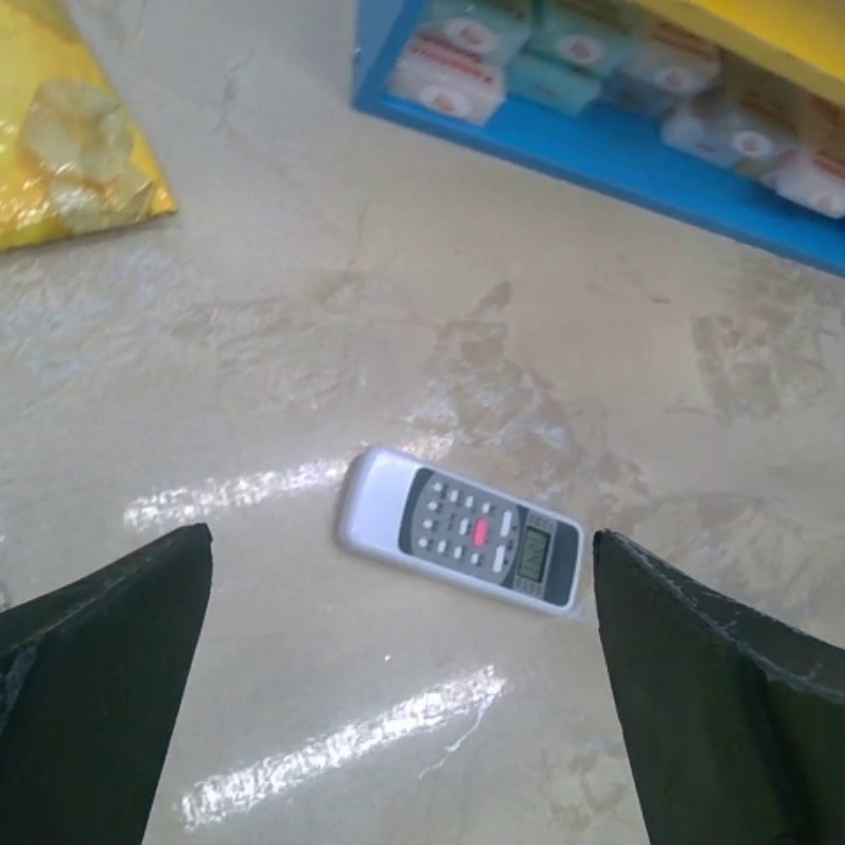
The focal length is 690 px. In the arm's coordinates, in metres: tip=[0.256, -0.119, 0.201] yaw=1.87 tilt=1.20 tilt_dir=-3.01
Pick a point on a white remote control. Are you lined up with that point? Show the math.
White remote control: pixel (419, 518)
Where the gripper would land if lowered vertically: (250, 604)
Offset right in the picture ≈ 0.076 m
Offset up in the picture ≈ 0.043 m
Picture right, in the arm's axes = (cos(yaw), sin(yaw)) = (cos(1.87), sin(1.87)) = (-0.295, 0.956)
Picture up, in the arm's axes = (-sin(yaw), cos(yaw)) = (-0.956, -0.295)
Move = offset right × picture right + offset up × picture up = 0.076 × (-0.295, 0.956) + 0.043 × (-0.956, -0.295) = (-0.064, 0.060) m
Target = tip + move = (0.256, -0.119) + (-0.064, 0.060) = (0.192, -0.059) m
Distance to move = √((-0.064)² + 0.060²) = 0.088 m
Lined up (within 0.02 m)? 0.088 ≥ 0.02, so no
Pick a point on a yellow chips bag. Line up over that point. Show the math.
Yellow chips bag: pixel (0, 145)
Where the gripper would land if lowered vertically: (250, 604)
Offset right in the picture ≈ -0.126 m
Offset up in the picture ≈ 0.182 m
Picture right, in the arm's axes = (cos(yaw), sin(yaw)) = (cos(1.87), sin(1.87)) = (-0.295, 0.956)
Picture up, in the arm's axes = (-sin(yaw), cos(yaw)) = (-0.956, -0.295)
Move = offset right × picture right + offset up × picture up = -0.126 × (-0.295, 0.956) + 0.182 × (-0.956, -0.295) = (-0.137, -0.174) m
Target = tip + move = (0.256, -0.119) + (-0.137, -0.174) = (0.119, -0.293) m
Distance to move = √((-0.137)² + (-0.174)²) = 0.221 m
Lined up before the move (within 0.02 m)? 0.221 ≥ 0.02, so no
